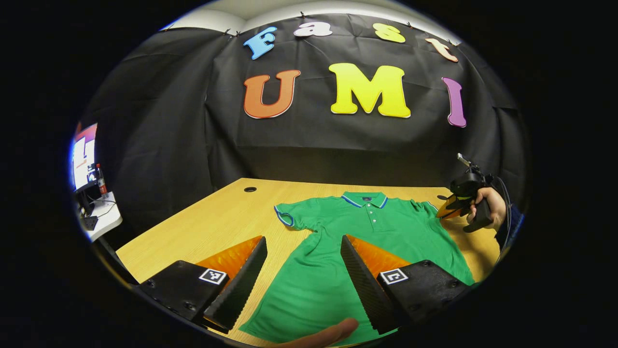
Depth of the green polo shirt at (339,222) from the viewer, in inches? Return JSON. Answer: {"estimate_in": 14.0}
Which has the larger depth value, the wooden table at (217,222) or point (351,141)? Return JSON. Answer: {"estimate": "point (351,141)"}
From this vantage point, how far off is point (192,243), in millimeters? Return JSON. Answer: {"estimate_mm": 261}
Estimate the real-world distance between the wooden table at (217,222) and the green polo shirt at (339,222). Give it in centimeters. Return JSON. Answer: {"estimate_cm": 32.8}
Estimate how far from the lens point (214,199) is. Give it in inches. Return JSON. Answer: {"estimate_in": 19.2}
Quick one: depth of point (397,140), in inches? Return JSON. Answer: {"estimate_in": 20.7}
